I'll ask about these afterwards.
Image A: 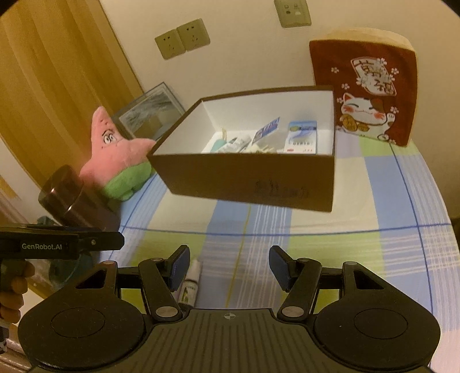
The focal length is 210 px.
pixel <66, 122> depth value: 41 centimetres
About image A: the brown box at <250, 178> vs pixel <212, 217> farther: Pixel <212, 217>
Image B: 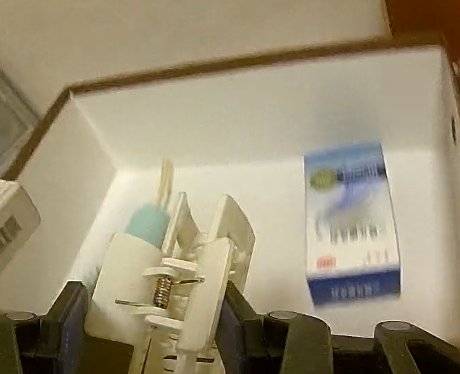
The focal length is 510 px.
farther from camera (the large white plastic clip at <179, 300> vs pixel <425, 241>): Pixel <425, 241>
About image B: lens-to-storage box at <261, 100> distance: 43 centimetres
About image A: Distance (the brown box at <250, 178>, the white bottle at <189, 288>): 19 centimetres
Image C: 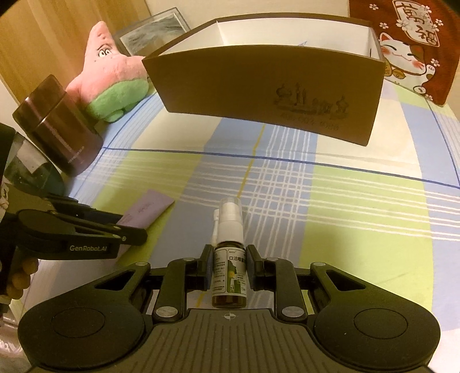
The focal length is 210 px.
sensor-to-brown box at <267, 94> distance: 24 centimetres
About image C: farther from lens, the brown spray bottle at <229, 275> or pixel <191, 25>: Pixel <191, 25>
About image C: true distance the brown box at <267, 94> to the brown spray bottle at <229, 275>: 22 centimetres
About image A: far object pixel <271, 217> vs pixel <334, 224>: Pixel <271, 217>
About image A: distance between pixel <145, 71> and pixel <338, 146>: 66 centimetres
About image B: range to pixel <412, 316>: 33 centimetres
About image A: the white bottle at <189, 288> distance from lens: 29 centimetres
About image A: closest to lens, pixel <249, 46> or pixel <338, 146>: Pixel <338, 146>
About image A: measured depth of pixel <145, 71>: 61 centimetres
